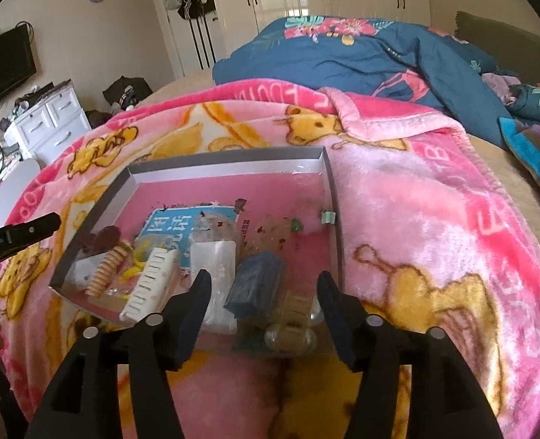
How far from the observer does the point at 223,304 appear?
154mm

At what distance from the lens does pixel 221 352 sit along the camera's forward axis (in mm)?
151

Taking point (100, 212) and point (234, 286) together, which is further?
point (100, 212)

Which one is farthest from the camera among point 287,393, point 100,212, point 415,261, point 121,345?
point 100,212

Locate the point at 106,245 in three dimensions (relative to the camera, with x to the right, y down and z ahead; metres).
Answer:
(-0.180, 0.029, 0.203)

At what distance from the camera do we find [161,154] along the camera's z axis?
38.9 cm

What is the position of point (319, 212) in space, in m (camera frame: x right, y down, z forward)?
(0.044, -0.006, 0.198)

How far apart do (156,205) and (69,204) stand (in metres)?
0.253

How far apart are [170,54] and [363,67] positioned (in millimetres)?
3302

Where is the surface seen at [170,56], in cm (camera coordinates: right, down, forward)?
(-141.9, -235.5, 243.0)

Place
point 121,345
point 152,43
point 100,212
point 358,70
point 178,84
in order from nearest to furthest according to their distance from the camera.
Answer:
point 121,345, point 100,212, point 358,70, point 178,84, point 152,43

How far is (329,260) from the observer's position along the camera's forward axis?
193 mm

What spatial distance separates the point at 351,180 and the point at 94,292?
30.6cm

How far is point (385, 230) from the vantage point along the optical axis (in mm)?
204

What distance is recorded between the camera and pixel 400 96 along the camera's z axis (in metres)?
0.406

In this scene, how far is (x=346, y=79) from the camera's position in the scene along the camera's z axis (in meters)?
0.395

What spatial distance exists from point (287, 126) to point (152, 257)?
29.5 centimetres

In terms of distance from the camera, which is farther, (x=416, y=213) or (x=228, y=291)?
(x=416, y=213)

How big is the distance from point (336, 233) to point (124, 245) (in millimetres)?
213

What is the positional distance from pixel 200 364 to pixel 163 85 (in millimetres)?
3306

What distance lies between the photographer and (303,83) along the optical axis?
0.400m

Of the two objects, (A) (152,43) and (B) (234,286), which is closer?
(B) (234,286)

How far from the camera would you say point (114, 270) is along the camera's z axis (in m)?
0.193
